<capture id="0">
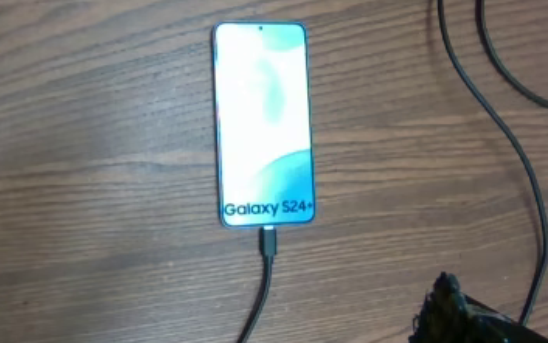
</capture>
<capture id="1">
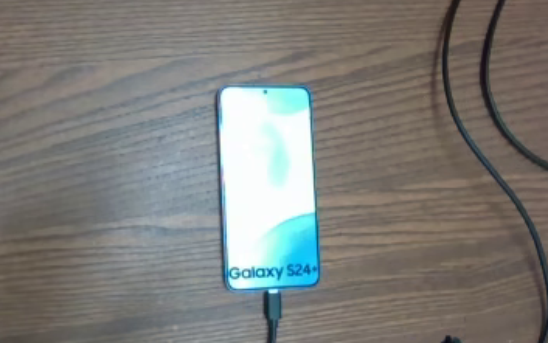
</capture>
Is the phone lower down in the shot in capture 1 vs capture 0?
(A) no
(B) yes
(B)
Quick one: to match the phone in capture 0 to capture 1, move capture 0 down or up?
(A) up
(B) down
(B)
